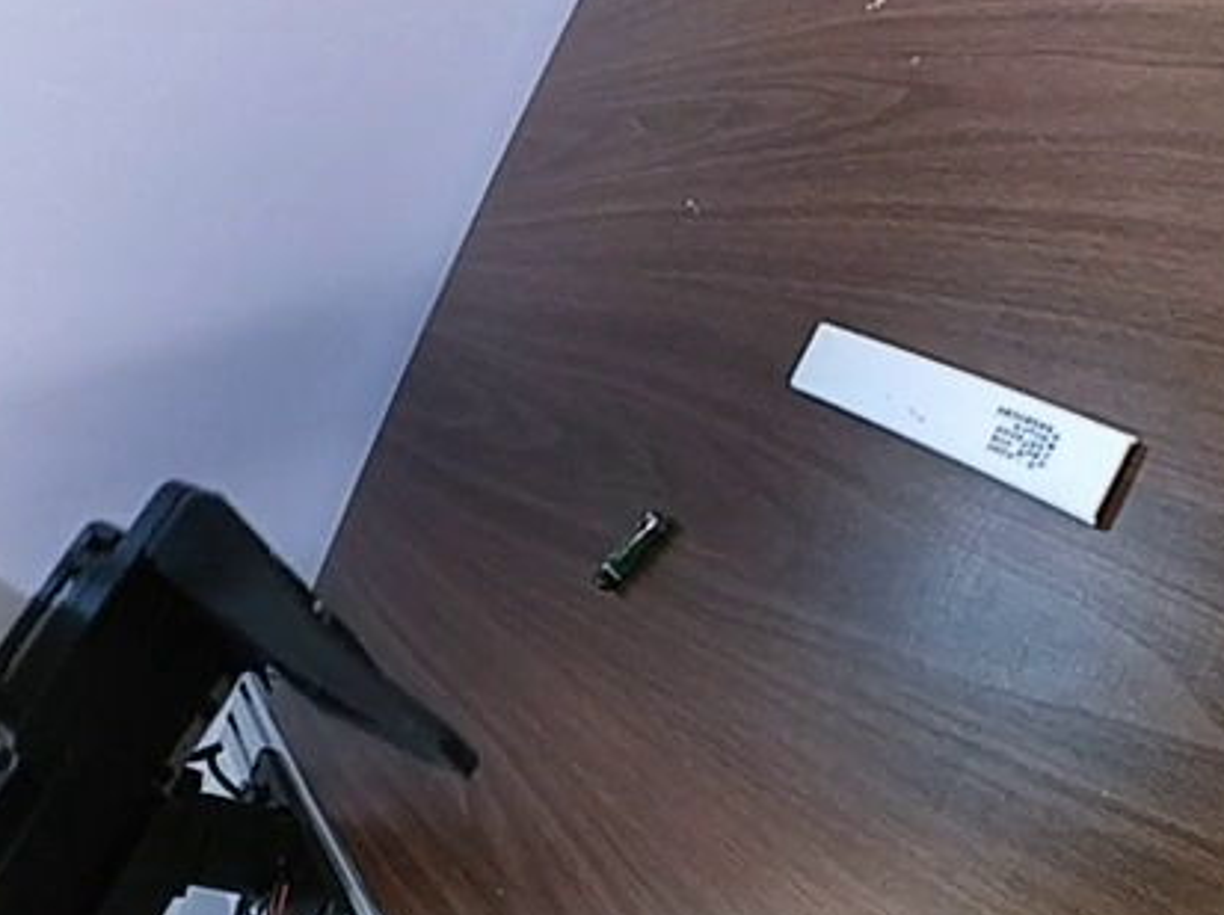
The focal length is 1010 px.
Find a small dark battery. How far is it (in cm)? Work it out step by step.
Location: (614, 570)
Edge pixels: (601, 588), (666, 515)
Span in pixels = √((666 − 601)² + (588 − 515)²) = 98 px
Actual span ≈ 4.4 cm
Distance = focal length × actual span / span in pixels = 1010 × 4.4 / 98 = 45.3 cm
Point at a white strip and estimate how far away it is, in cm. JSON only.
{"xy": [1003, 433], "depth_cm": 29.0}
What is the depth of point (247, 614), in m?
0.19
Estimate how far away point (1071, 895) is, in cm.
23.0
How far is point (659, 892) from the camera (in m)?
0.36
